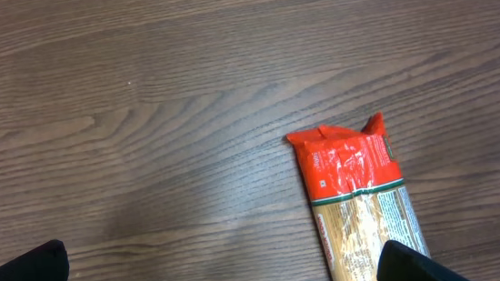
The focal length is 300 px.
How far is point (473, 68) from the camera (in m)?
0.30
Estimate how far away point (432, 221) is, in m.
0.28
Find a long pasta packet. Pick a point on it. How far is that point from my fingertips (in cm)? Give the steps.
Where the fingertips would meet: at (215, 257), depth ~ 9.5 cm
Long pasta packet: at (349, 166), depth ~ 25.3 cm
Forward = object depth - fingertip depth = 25.3 - 9.5 = 15.8 cm
Right of the fingertips ~ 11.4 cm
Down from the fingertips ~ -2.1 cm
Total distance = sqrt(forward**2 + right**2 + down**2) = sqrt(15.8**2 + 11.4**2 + (-2.1)**2) = 19.6 cm
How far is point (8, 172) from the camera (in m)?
0.28
